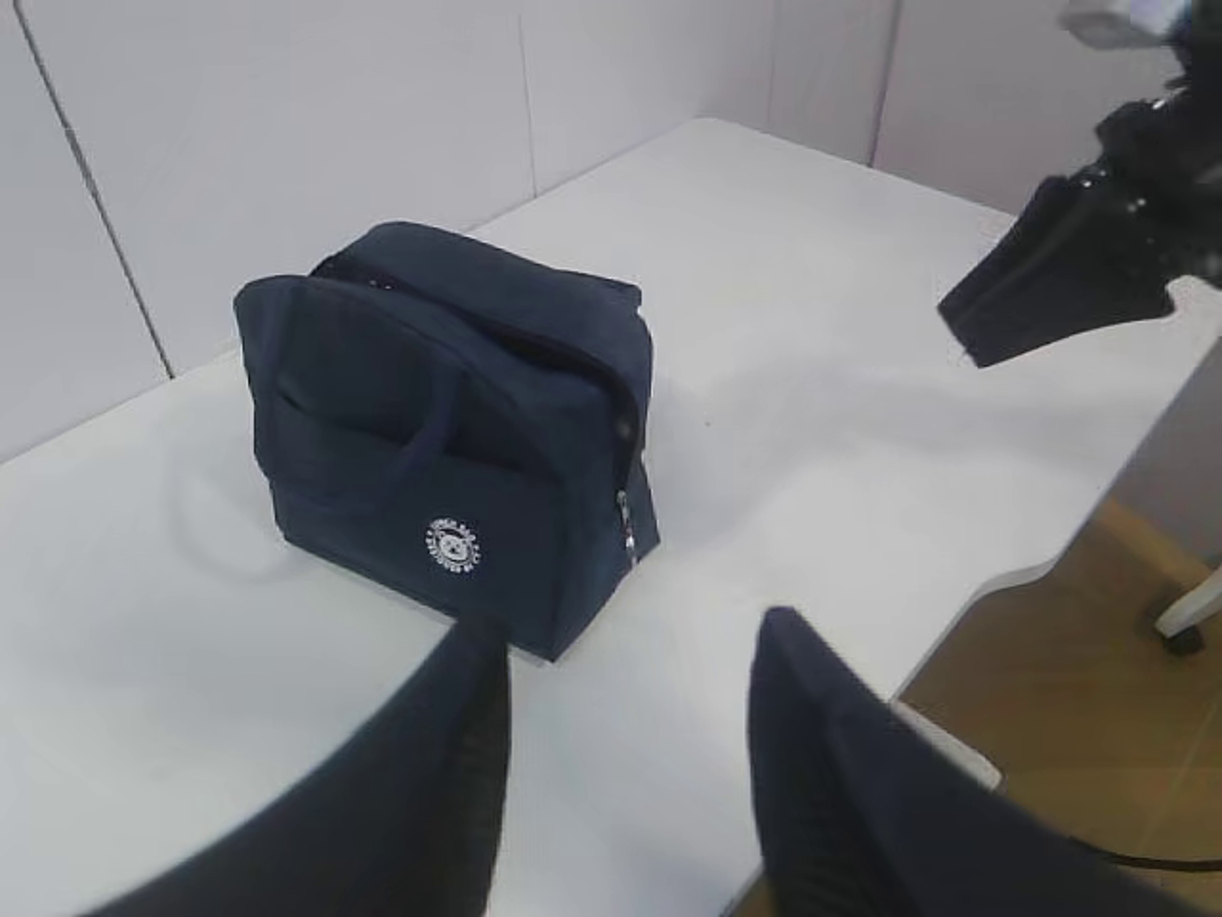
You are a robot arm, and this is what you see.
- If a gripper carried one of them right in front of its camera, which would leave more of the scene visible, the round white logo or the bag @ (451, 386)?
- The round white logo
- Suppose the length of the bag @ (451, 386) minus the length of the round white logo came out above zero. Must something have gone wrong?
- No
